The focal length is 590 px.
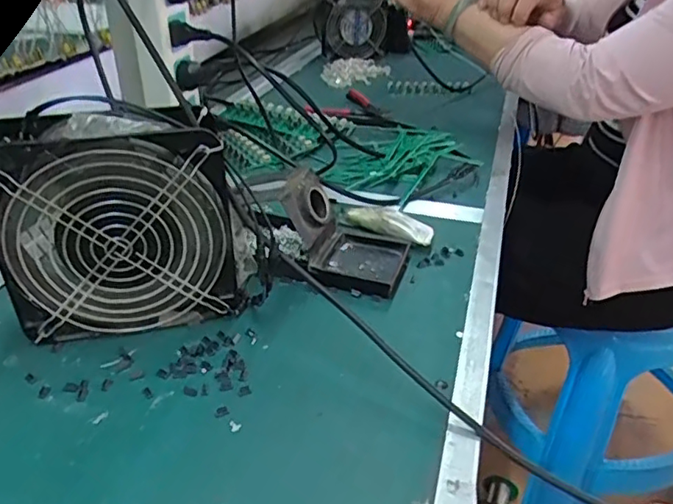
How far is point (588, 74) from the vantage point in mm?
692

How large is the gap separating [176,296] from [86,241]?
0.072 m

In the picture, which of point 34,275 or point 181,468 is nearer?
point 181,468

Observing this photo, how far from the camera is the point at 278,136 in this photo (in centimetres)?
72.4

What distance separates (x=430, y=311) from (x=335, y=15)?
0.792 m

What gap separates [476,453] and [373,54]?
2.927 feet

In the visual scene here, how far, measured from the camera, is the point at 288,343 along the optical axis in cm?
42.4

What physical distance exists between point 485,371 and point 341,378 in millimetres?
98

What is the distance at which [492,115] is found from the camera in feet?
2.762

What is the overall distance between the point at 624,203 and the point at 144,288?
691 mm

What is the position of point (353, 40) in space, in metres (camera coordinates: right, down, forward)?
(0.032, -0.394, 1.092)

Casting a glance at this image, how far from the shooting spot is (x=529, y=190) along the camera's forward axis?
3.145 ft

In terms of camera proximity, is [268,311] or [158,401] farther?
[268,311]

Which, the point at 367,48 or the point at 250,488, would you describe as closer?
the point at 250,488

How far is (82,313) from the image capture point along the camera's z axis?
41.3 cm

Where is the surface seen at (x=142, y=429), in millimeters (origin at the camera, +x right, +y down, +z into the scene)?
(-118, 108, 356)

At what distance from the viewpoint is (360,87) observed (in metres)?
0.969

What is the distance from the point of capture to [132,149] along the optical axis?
0.365 metres

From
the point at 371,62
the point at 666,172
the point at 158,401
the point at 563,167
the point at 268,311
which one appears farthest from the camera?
the point at 371,62

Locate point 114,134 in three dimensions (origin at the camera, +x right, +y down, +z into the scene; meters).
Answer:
(-0.136, -0.072, 0.360)

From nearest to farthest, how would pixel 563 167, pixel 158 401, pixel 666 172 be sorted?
pixel 158 401 < pixel 666 172 < pixel 563 167

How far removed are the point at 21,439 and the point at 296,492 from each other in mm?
169

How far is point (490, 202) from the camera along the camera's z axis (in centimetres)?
61.0
